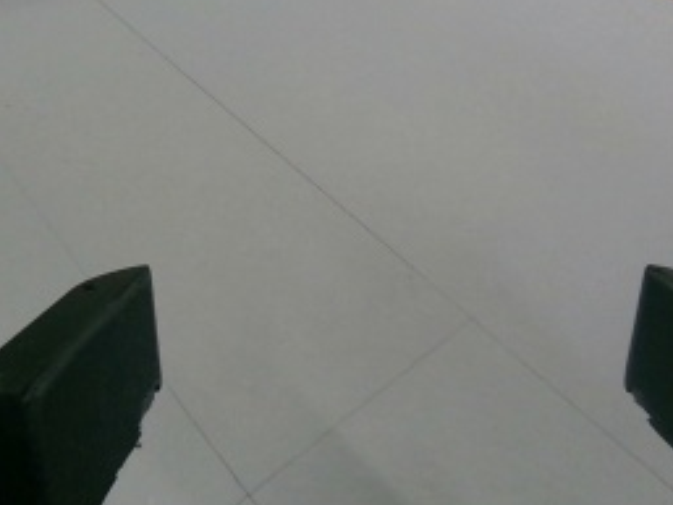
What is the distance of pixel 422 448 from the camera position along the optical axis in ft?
0.543

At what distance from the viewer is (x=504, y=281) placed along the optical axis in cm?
20.8

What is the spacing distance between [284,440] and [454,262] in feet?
0.300

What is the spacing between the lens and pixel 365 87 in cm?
28.1

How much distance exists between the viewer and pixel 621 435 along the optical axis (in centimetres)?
17.1

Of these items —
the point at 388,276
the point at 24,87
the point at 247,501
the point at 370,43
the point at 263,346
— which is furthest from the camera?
the point at 370,43

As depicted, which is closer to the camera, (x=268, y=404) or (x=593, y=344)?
(x=268, y=404)

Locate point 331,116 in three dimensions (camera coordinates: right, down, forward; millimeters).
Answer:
(-2, -63, 265)

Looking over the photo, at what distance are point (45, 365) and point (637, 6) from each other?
16.03 inches

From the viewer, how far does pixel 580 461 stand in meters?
0.165

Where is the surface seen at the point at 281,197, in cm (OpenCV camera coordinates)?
(-2.2, -2.2, 22.9)

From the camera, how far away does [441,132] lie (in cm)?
26.3

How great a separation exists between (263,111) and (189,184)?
5.6cm

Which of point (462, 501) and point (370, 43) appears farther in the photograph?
point (370, 43)

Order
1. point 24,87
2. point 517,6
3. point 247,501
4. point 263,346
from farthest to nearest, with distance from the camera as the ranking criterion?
point 517,6, point 24,87, point 263,346, point 247,501

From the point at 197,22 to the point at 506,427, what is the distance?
0.847 feet

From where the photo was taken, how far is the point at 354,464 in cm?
16.1

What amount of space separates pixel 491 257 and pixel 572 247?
0.034 m

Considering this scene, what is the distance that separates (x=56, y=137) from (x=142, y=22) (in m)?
0.099

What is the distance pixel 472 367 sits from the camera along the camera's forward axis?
184 mm

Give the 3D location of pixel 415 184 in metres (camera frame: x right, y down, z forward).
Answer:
(0.033, -0.028, 0.239)

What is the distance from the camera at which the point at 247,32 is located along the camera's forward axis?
306mm

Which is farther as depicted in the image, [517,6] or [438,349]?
[517,6]
